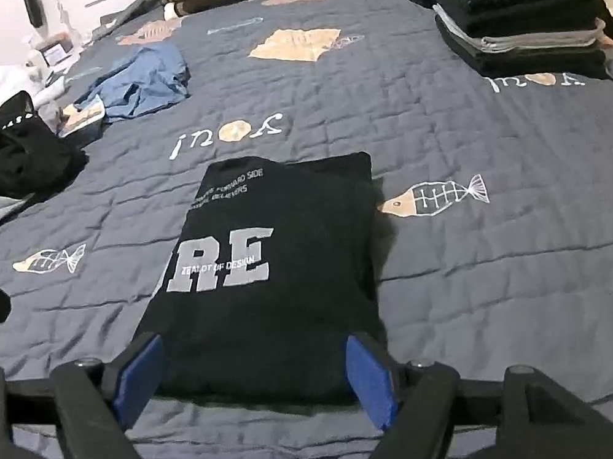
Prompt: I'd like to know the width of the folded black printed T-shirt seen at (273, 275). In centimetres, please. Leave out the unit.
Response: 23.1

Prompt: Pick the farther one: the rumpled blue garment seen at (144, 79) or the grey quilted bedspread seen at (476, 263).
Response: rumpled blue garment

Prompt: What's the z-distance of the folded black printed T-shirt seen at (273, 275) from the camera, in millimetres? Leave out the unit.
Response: 445

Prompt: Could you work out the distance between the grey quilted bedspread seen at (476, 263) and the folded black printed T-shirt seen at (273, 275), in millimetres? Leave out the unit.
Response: 209

